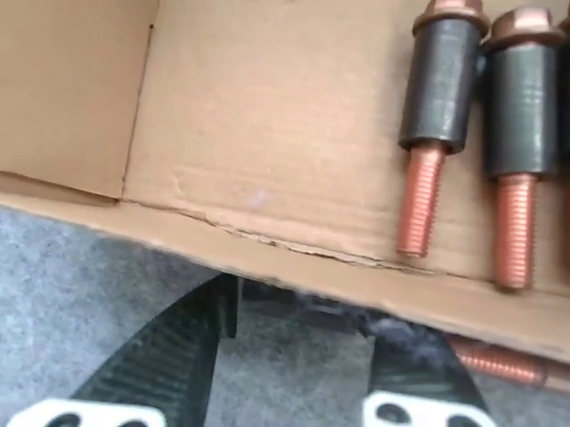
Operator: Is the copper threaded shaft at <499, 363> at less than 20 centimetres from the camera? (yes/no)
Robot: Yes
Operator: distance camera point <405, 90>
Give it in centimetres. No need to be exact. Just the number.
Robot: 14
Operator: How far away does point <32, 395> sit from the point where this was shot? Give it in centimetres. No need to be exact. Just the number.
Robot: 16
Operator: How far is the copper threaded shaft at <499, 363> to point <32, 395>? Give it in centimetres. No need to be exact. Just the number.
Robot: 17
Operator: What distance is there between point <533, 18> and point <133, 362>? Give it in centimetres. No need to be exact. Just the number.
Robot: 14
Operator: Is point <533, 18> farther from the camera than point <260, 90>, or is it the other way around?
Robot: point <260, 90>
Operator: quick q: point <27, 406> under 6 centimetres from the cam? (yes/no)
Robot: No
